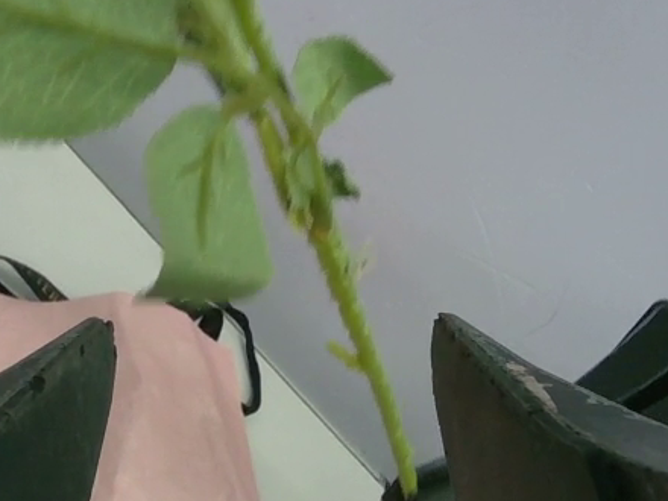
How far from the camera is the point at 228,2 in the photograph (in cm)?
10.7

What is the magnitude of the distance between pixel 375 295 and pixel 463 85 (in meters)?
0.25

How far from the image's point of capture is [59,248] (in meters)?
0.57

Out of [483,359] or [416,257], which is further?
[416,257]

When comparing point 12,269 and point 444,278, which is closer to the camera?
point 12,269

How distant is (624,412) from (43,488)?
0.282ft

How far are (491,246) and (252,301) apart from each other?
0.28 metres

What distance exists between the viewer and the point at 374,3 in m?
0.68

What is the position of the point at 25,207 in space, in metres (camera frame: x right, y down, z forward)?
(-0.280, -0.039, 0.569)

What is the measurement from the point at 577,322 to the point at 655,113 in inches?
8.89

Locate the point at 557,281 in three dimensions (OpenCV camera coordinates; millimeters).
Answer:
(235, 33, 717)

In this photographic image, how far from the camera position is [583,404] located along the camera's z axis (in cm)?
9.6

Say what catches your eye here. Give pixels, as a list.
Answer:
- black ribbon (233, 334)

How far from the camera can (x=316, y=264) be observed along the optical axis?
760 millimetres

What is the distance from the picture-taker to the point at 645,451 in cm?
7.6

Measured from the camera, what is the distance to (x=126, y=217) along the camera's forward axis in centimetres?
68.8

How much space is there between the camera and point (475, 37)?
67.0 cm

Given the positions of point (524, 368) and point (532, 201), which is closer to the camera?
point (524, 368)
